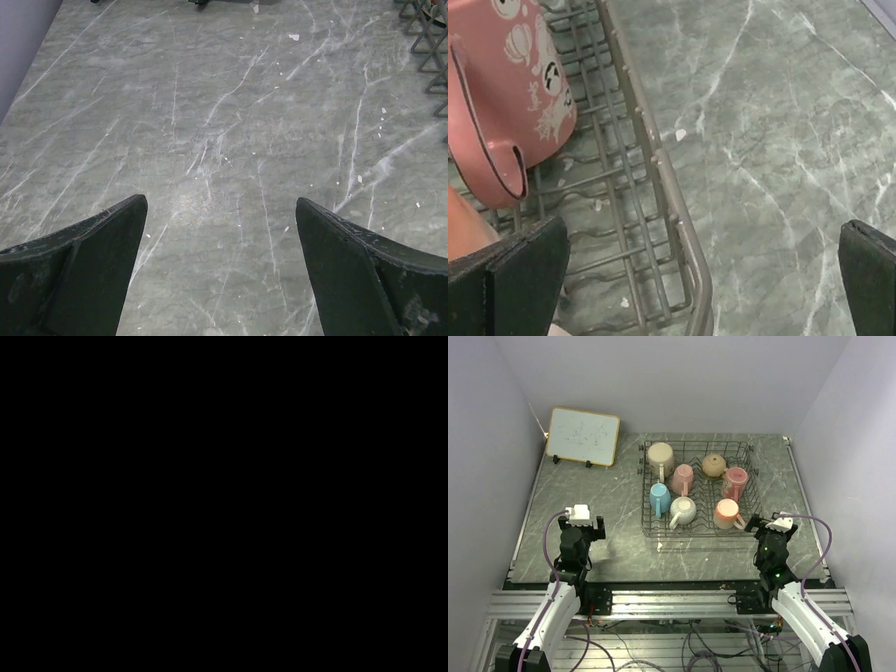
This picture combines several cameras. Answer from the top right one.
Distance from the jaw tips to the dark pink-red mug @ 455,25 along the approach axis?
The forward offset of the dark pink-red mug @ 455,25 from the gripper's fingertips along the gripper's pointing direction is 10.0 centimetres.
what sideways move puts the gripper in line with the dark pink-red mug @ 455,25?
The lateral offset of the dark pink-red mug @ 455,25 from the gripper fingertips is 11.7 centimetres left.
